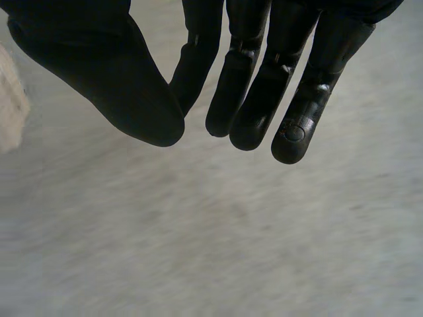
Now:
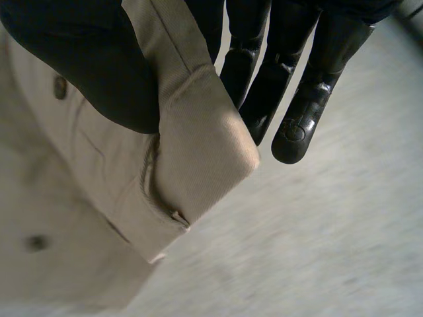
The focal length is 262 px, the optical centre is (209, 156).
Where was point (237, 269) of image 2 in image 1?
[252, 205]
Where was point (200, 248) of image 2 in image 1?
[217, 191]
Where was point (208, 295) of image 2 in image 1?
[228, 230]
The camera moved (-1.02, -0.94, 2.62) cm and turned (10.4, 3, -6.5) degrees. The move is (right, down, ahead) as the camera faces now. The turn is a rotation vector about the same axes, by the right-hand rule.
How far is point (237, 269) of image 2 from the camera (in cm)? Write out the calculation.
Match in image 1: (252, 205)
Lens distortion: small
With the camera's turn undone = (252, 205) rotated by (-10.4, -3, 6.5) degrees = (231, 260)
Shift in y = 260 − 269 = -9 px, too small to triangulate
Estimated depth ≈ 56.4 cm
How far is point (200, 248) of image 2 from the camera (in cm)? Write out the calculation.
Match in image 1: (217, 191)
Lens distortion: small
With the camera's turn undone = (217, 191) rotated by (-10.4, -3, 6.5) degrees = (196, 241)
Shift in y = 241 − 248 = -7 px, too small to triangulate
Estimated depth ≈ 56.3 cm
